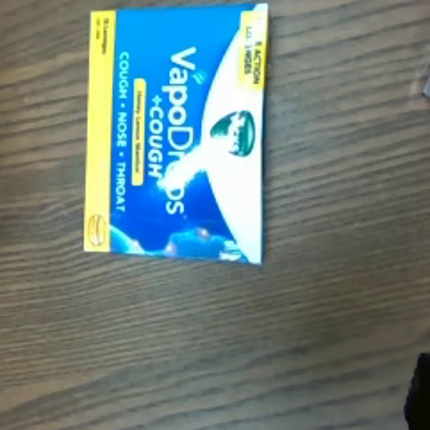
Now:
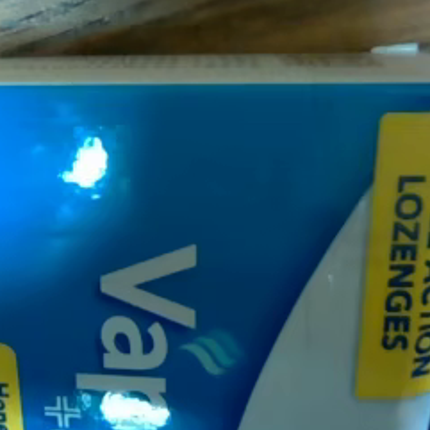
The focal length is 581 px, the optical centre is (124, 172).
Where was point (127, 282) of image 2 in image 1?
[178, 57]
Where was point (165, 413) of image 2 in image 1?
[185, 97]
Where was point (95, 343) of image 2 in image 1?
[167, 76]
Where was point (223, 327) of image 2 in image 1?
[202, 69]
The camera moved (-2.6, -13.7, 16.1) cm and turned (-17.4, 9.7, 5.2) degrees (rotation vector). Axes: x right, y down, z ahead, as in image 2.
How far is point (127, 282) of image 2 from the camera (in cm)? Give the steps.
Match in image 1: (178, 57)
Lens distortion: small
Without the rotation = (178, 57) rotated by (17.4, -9.7, -5.2) degrees = (59, -145)
Parallax in y = -145 - 282 = -427 px
Pixels from centre = -145 - 172 = -317 px
Depth = (focal length * move down - pixels from centre * move ahead) / parallax = (581 * (-13.7) - (-317) * 16.1) / (-427) = (-7959.7 - (-5103.7)) / (-427) = -2856 / (-427) = 6.7 cm
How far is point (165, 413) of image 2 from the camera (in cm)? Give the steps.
Match in image 1: (185, 97)
Lens distortion: small
Without the rotation = (185, 97) rotated by (17.4, -9.7, -5.2) degrees = (71, -97)
Parallax in y = -97 - 413 = -510 px
Pixels from centre = -97 - 172 = -269 px
Depth = (focal length * move down - pixels from centre * move ahead) / parallax = (581 * (-13.7) - (-269) * 16.1) / (-510) = (-7959.7 - (-4330.9)) / (-510) = -3628.8 / (-510) = 7.1 cm
